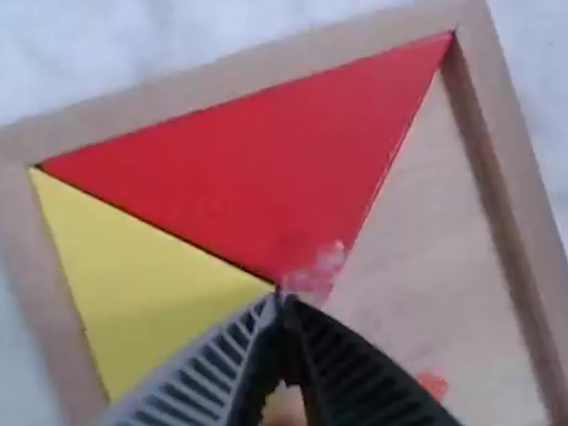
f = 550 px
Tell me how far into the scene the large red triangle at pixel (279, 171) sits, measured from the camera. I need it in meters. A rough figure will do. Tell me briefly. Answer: Depth: 0.12 m.
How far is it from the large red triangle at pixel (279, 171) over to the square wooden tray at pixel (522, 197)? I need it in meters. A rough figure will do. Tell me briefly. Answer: About 0.05 m, straight-line.
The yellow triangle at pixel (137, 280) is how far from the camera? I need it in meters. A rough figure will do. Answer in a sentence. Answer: The camera is 0.11 m from the yellow triangle at pixel (137, 280).
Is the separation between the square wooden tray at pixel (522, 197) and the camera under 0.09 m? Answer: no
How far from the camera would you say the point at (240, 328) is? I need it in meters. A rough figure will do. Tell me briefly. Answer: Roughly 0.11 m from the viewpoint.
